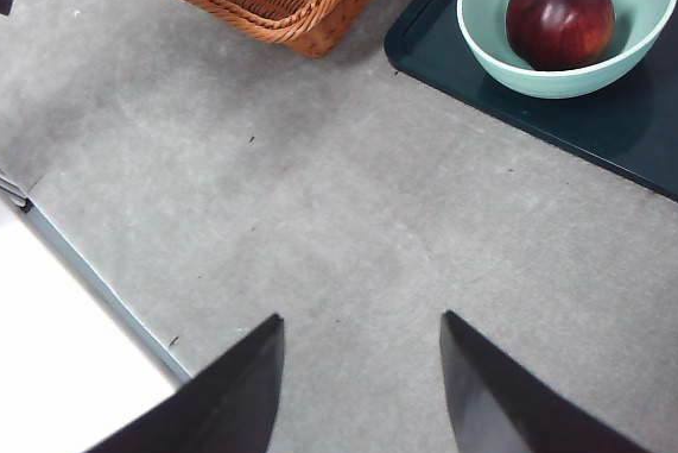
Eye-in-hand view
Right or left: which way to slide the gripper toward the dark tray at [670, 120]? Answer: right
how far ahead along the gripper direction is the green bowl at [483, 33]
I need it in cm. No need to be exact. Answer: 26
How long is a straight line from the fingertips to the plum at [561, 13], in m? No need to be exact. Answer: 0.25
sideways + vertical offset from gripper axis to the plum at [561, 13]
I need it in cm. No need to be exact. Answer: right: 11, up: 6
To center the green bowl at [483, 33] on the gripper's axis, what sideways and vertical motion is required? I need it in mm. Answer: right: 80, up: 48
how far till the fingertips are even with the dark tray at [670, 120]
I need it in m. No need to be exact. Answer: 0.21
